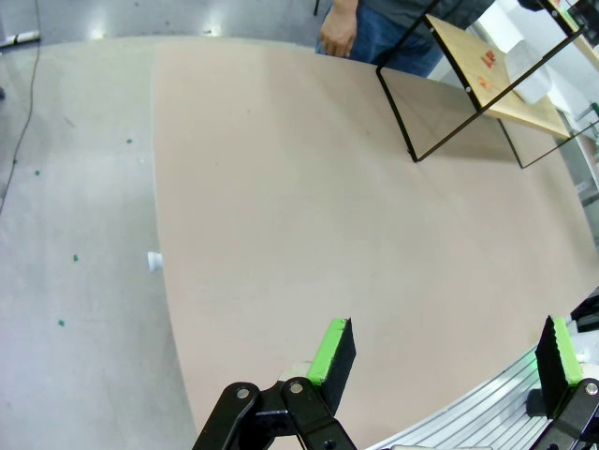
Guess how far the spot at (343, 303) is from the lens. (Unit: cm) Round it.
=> 45 centimeters.
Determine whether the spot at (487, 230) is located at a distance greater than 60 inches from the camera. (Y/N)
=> N.
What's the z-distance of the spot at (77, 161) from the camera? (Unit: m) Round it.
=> 1.00 meters.
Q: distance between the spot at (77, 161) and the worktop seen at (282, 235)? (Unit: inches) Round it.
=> 40 inches.
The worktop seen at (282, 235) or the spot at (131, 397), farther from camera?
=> The spot at (131, 397).
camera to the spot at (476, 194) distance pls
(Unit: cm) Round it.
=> 65 centimeters.
